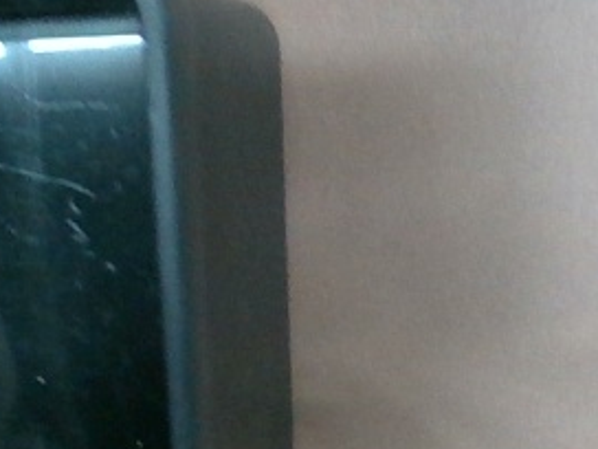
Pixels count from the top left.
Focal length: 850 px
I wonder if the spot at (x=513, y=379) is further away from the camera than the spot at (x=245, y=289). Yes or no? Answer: yes
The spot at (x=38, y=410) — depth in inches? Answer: The picture puts the spot at (x=38, y=410) at a depth of 8.6 inches.
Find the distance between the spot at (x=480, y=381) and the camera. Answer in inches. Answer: The spot at (x=480, y=381) sits 8.4 inches from the camera.
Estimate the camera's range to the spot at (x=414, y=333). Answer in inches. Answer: The camera is separated from the spot at (x=414, y=333) by 8.4 inches.
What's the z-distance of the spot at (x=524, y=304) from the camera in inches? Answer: The camera sees the spot at (x=524, y=304) at a depth of 8.1 inches.
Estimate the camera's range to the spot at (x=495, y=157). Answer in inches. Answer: The z-distance from the camera to the spot at (x=495, y=157) is 7.9 inches.
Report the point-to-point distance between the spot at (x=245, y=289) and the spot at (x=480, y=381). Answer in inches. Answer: A straight line from the spot at (x=245, y=289) to the spot at (x=480, y=381) would be 3.8 inches long.
